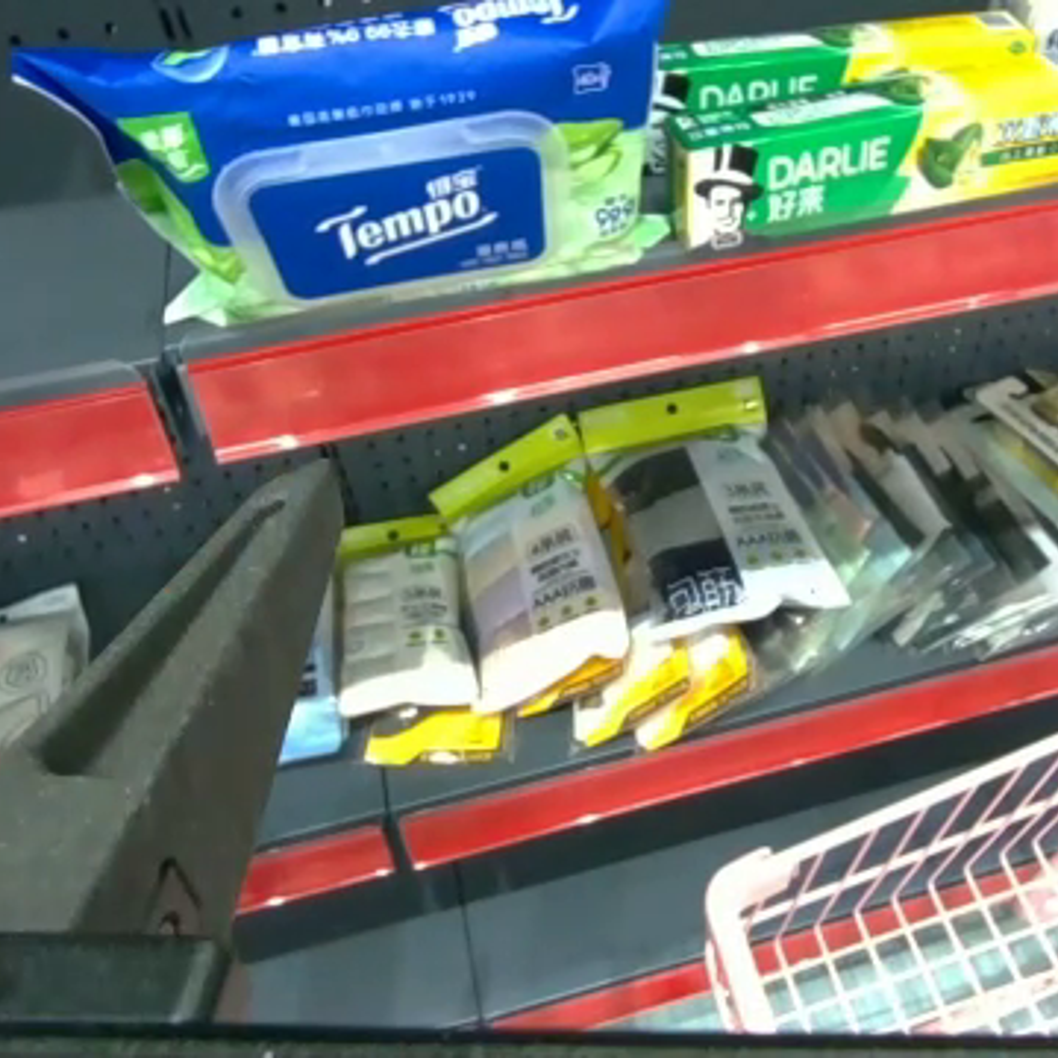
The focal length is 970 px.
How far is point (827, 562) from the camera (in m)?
0.669
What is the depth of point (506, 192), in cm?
30.9
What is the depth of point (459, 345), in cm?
35.2
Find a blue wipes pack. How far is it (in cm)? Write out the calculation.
Pixel: (389, 157)
Edges: (122, 186), (642, 129)
Apparent size = sqrt((642 - 122)**2 + (186 - 129)**2) = 523 px
Real size ~ 16.2 cm
Depth = focal length * real size / apparent size = 970 * 16.2 / 523 = 30.0 cm
